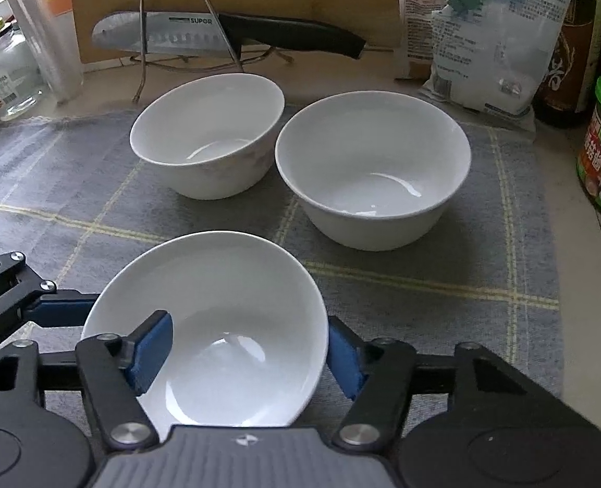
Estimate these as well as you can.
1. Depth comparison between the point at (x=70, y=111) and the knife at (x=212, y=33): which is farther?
The point at (x=70, y=111).
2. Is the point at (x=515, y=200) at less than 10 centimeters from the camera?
No.
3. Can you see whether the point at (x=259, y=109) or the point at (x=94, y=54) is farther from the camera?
The point at (x=94, y=54).
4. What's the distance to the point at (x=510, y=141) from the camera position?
27.2 centimeters.
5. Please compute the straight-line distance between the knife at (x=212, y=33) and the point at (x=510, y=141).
27.1 centimeters.
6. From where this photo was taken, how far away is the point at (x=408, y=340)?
19.2 centimeters.
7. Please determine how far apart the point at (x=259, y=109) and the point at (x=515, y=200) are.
19.6 centimeters.
